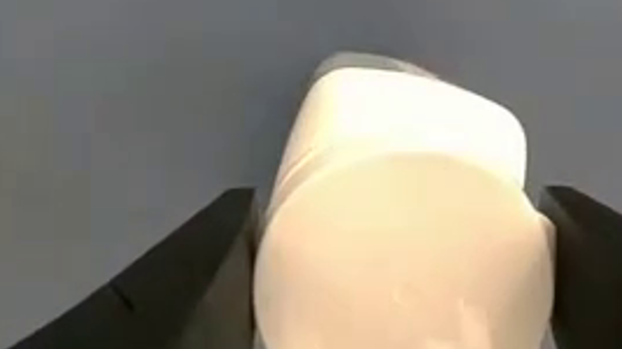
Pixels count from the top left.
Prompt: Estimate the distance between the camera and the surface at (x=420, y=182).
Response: From the viewpoint of this photo, the surface at (x=420, y=182) is 9.1 cm away.

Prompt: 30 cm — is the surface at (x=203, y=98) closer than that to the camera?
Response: yes

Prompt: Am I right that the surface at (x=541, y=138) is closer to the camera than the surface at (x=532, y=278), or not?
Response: no

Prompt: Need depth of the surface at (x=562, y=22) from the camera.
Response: In this image, the depth of the surface at (x=562, y=22) is roughly 17.7 cm.

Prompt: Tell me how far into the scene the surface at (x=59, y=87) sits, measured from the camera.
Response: The surface at (x=59, y=87) lies at roughly 18.1 cm from the camera.

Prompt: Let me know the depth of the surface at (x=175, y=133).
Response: Along the camera's viewing axis, the surface at (x=175, y=133) is 18.4 cm out.

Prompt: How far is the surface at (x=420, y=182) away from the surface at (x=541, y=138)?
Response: The surface at (x=420, y=182) and the surface at (x=541, y=138) sit about 10.2 cm from each other.

